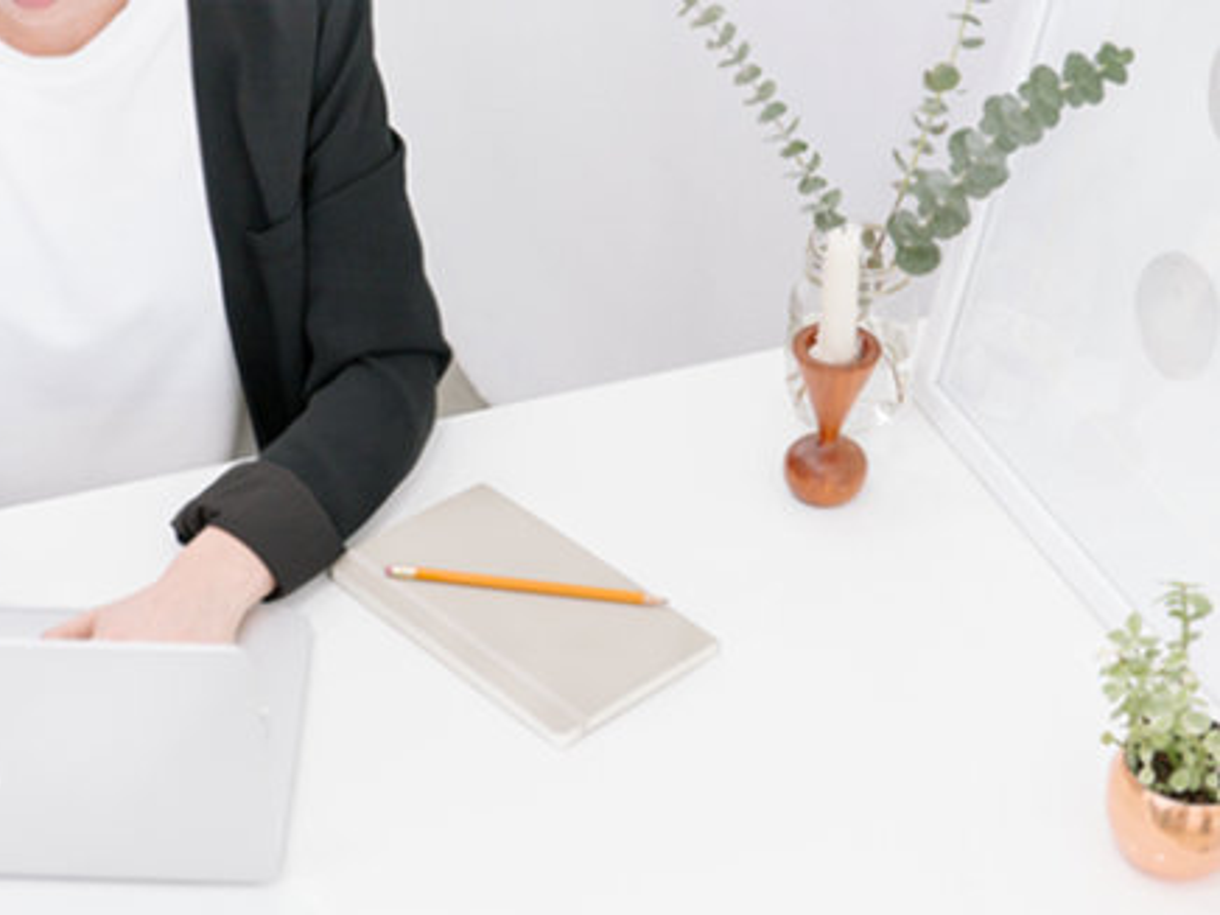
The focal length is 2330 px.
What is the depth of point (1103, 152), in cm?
151.4
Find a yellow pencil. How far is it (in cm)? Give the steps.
Pixel: (521, 586)
Edges: (384, 569), (664, 603)
Size in the image = sqrt((664 - 384)^2 + (603 - 569)^2) = 282 px
Physical size ≈ 18.5 cm
Distance = focal length * physical size / size in the image = 2330 * 18.5 / 282 = 152.9 cm
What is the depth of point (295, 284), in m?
1.75
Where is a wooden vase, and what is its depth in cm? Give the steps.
Pixel: (826, 446)
Edges: (821, 505), (857, 331)
Size in the image = sqrt((857 - 821)^2 + (505 - 331)^2) = 178 px
Physical size ≈ 12.2 cm
Distance = focal length * physical size / size in the image = 2330 * 12.2 / 178 = 159.7 cm
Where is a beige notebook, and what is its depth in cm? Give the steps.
Pixel: (524, 628)
Edges: (365, 541), (670, 681)
Size in the image = sqrt((670 - 365)^2 + (681 - 541)^2) = 336 px
Physical size ≈ 21.6 cm
Distance = focal length * physical size / size in the image = 2330 * 21.6 / 336 = 149.8 cm
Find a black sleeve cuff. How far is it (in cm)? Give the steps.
Pixel: (267, 521)
Edges: (205, 491), (337, 555)
Size in the image = sqrt((337 - 205)^2 + (555 - 491)^2) = 147 px
Physical size ≈ 9.7 cm
Distance = focal length * physical size / size in the image = 2330 * 9.7 / 147 = 153.7 cm
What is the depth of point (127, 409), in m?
1.84
